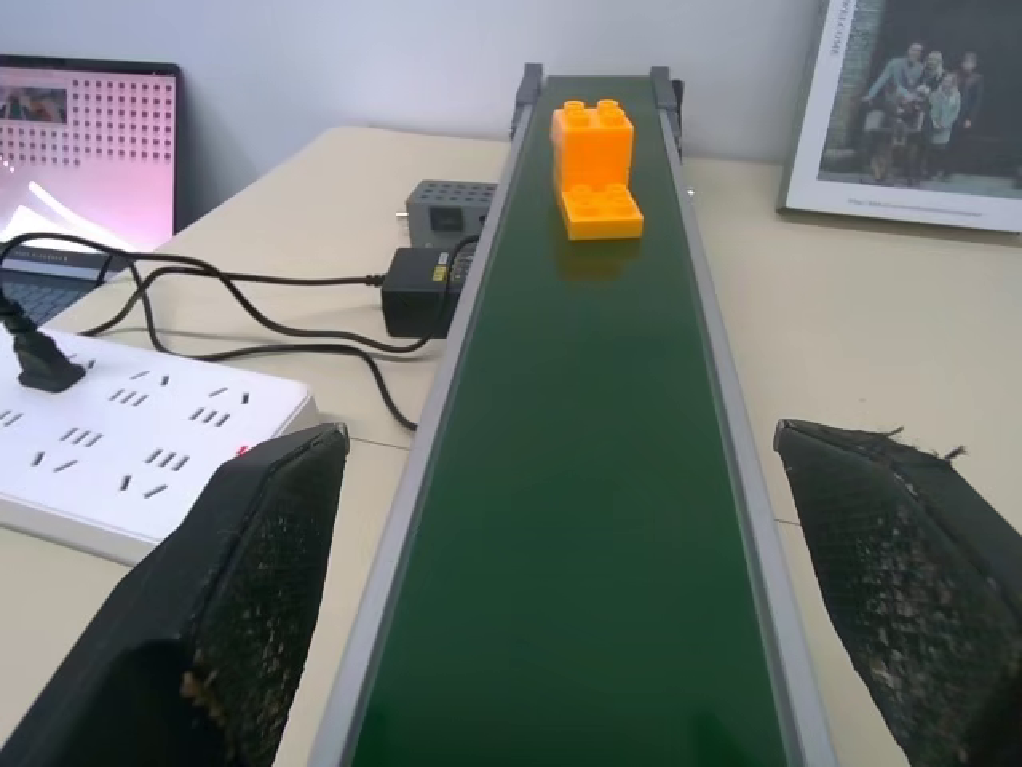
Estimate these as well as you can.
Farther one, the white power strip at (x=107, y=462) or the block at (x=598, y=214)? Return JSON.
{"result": "block"}
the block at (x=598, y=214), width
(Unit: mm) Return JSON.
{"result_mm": 37}
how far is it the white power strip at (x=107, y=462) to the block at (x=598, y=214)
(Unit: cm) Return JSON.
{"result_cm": 23.3}
